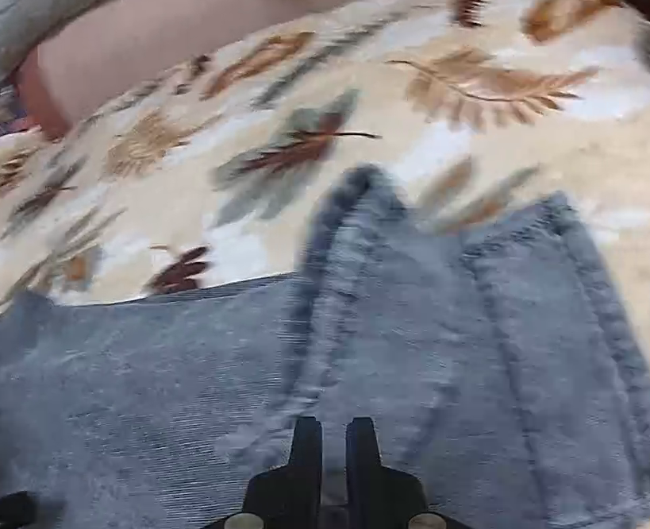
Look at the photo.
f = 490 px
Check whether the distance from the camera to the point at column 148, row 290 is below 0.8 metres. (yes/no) Yes
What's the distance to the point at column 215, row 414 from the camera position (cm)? 23.5 centimetres
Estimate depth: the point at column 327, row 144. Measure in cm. 39.6 centimetres
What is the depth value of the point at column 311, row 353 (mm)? 225 millimetres
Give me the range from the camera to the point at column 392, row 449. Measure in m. 0.190 metres
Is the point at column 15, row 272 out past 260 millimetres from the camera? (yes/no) Yes
